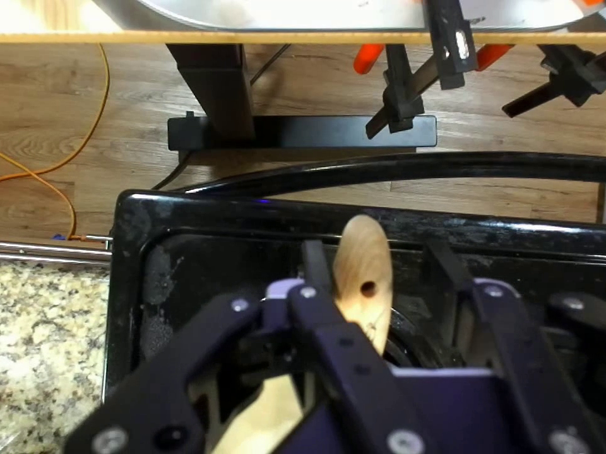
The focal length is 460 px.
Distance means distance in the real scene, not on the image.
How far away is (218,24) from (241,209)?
133 millimetres

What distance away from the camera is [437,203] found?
125.3cm

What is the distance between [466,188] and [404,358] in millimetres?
1034

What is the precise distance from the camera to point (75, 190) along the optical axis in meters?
1.19

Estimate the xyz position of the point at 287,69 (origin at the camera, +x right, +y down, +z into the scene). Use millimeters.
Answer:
(-42, -416, 1224)

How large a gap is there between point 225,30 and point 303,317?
0.27 m

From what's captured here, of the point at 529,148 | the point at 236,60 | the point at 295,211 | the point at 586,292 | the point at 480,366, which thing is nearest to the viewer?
the point at 480,366

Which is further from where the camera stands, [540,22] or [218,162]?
[218,162]

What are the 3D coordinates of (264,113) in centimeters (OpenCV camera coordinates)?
(-10.1, -30.1, 121.9)

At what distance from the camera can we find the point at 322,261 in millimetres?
146

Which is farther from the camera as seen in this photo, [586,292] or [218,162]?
[218,162]

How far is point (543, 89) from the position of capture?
0.48 m

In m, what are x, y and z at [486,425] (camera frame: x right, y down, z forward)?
(0.033, 0.036, 0.084)

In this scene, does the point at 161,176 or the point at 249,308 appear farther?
the point at 161,176

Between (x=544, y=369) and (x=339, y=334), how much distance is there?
0.131 ft

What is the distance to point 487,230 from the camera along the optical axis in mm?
319

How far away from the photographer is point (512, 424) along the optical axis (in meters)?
0.08

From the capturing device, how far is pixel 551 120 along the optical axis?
1.29 m

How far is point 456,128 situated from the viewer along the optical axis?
1.26 m

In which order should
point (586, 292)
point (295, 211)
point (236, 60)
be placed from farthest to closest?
point (236, 60), point (586, 292), point (295, 211)

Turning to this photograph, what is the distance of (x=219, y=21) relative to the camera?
1.065 feet

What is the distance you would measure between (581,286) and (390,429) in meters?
0.32

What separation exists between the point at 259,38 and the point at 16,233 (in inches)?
43.93
